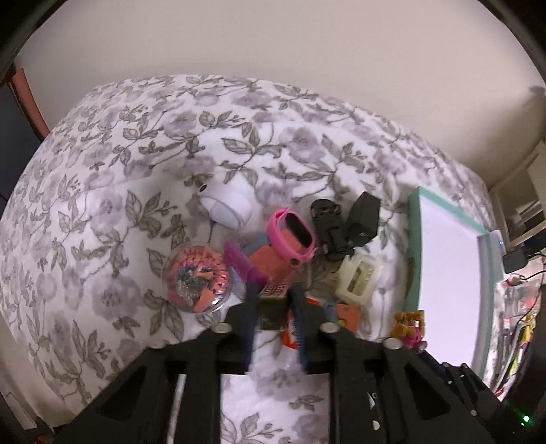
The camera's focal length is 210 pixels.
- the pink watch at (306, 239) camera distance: 221 mm
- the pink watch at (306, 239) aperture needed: 57 mm
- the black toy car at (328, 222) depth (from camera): 219 mm
